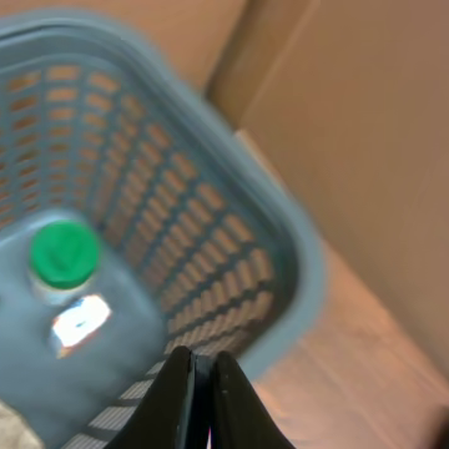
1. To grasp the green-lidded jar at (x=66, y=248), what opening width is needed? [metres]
I'd estimate 0.062 metres.
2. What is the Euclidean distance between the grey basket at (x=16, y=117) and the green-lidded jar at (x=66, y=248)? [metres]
I'd say 0.130 metres.
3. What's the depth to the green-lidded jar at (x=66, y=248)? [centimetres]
Looks like 40.0 centimetres.
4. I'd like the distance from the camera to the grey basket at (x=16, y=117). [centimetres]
35.0 centimetres from the camera.
